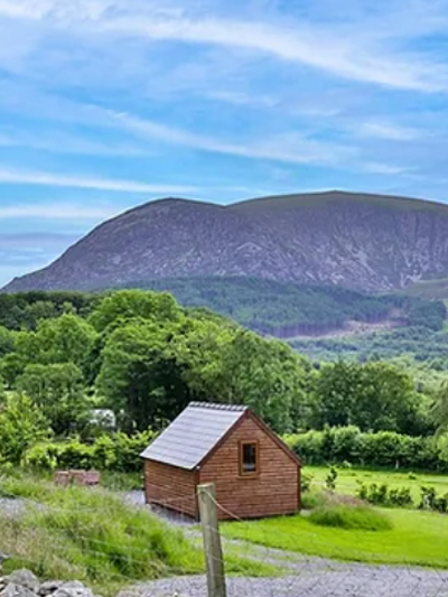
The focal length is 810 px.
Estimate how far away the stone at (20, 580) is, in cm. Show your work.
Edges: (5, 575), (39, 586)
True size ≈ 36.0 cm
Apparent size = √((39 − 5)² + (586 − 575)²) = 36 px
Distance from the camera = focal length × true size / apparent size = 810 × 36.0 / 36 = 810.0 cm
